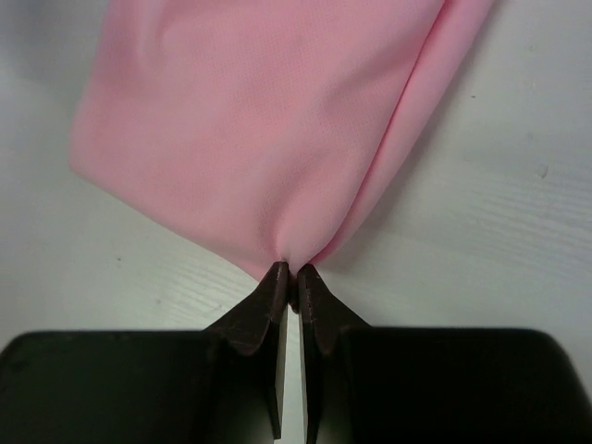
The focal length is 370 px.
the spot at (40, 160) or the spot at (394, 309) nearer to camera The nearer one is the spot at (394, 309).
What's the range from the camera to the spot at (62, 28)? About 22.4cm.
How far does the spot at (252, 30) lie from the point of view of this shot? About 15.5cm.
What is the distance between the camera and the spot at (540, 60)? The spot at (540, 60) sits about 14.5cm away.
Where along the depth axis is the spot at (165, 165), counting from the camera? About 17.0cm from the camera.
